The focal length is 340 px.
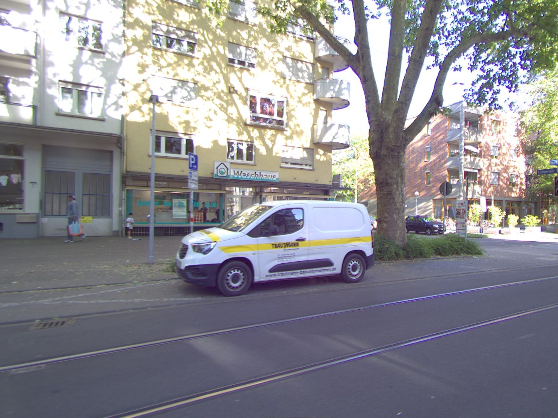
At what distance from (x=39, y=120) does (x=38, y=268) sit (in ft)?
33.9

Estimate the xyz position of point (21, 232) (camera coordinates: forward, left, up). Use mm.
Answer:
(15877, 11267, -1007)

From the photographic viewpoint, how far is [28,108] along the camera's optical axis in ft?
51.9

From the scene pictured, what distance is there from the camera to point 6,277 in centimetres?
792

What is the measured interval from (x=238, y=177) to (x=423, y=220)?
17.9 metres

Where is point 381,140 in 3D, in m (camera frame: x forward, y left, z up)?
(10.94, -3.32, 2.14)

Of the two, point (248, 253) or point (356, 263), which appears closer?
point (248, 253)

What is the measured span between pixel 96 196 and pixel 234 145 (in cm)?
764

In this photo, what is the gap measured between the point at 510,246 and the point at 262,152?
1409 centimetres

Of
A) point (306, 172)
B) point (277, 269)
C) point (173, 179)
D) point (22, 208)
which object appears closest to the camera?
point (277, 269)

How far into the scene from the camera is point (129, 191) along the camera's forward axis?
2193cm

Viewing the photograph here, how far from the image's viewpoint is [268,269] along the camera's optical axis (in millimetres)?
6713

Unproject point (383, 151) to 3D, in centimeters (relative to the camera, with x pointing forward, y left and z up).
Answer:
(1086, -337, 178)

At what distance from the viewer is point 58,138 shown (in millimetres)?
16528

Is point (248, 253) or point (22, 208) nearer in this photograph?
point (248, 253)

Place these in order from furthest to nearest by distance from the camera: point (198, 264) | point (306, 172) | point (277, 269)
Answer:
point (306, 172)
point (277, 269)
point (198, 264)

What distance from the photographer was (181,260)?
6444mm

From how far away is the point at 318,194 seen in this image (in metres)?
22.4

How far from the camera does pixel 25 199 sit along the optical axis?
16.1 meters

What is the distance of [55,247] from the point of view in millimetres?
12931

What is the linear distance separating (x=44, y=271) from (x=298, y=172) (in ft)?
51.0

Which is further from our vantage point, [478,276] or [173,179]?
[173,179]

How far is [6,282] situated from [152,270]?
2772 millimetres
